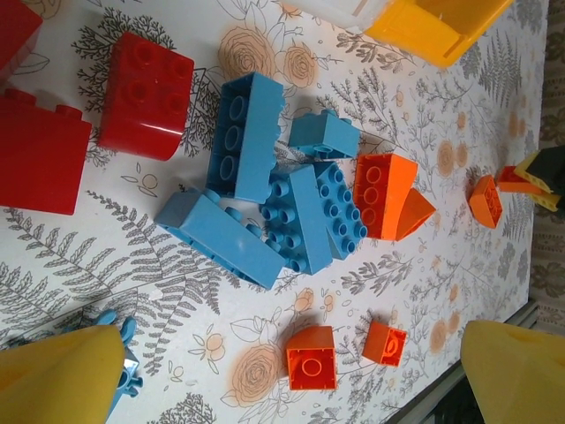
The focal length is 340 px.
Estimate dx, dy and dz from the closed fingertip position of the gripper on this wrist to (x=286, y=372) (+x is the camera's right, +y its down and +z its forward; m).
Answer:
(-0.001, 0.078, 0.147)

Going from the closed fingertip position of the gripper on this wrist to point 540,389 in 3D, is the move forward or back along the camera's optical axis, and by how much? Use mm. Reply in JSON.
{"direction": "back", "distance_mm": 28}

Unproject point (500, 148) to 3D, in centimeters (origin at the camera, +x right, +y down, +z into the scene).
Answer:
(30.1, -8.9, 47.5)

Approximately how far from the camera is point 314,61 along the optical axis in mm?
235

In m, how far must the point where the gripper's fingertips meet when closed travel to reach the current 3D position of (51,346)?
0.06

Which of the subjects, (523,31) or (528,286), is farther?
(528,286)

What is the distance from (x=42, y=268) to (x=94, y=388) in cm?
8.7

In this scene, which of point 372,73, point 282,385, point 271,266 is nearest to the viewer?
point 271,266

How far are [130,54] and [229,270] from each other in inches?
4.68

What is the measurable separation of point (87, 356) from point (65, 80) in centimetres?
12.0

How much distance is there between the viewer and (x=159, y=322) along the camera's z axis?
0.18m

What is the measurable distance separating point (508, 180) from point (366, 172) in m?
0.31

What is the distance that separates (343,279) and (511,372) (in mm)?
200

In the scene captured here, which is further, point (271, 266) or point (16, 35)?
point (271, 266)

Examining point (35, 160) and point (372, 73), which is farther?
point (372, 73)

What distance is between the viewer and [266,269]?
18.3 centimetres

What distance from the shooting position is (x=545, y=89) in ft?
2.02

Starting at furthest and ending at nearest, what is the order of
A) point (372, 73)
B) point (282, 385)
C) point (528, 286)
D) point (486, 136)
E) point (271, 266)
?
point (528, 286)
point (486, 136)
point (372, 73)
point (282, 385)
point (271, 266)

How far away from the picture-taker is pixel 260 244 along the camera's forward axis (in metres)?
0.18

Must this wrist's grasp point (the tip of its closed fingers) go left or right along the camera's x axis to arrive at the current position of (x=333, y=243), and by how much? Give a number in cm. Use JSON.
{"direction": "right", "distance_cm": 3.1}

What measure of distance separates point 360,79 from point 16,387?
270 millimetres

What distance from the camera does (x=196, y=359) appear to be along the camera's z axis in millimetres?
195

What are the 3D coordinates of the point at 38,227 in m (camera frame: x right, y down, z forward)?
(-0.103, 0.006, 0.142)

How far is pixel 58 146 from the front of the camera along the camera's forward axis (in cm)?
13.2

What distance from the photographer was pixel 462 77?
382 mm

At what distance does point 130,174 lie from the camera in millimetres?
164

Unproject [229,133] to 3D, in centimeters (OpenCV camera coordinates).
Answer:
(-3.0, -4.2, 18.3)
